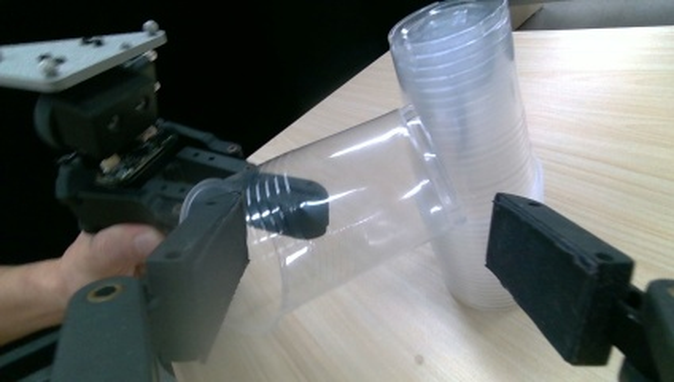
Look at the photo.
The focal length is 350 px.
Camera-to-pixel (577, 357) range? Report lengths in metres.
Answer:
I'd estimate 0.069 m.
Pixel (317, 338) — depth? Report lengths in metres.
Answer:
Looks like 0.271 m.
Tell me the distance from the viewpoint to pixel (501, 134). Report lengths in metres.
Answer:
Its depth is about 0.157 m.
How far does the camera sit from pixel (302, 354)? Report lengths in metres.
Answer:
Somewhere near 0.266 m.
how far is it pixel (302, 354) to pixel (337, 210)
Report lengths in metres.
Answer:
Roughly 0.160 m.
